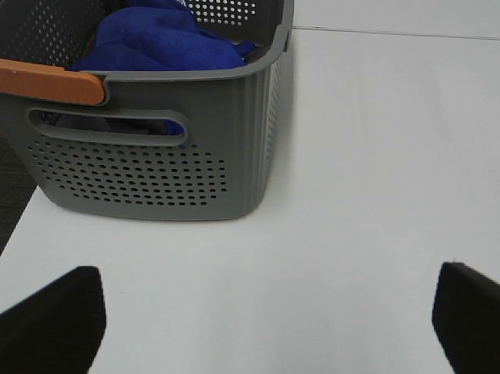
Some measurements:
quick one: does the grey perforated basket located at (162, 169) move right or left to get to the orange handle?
left
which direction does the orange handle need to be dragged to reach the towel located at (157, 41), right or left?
right
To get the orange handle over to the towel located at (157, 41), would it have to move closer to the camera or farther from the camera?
farther
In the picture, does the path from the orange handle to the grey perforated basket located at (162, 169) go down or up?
down
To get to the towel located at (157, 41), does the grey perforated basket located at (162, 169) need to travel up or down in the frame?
up
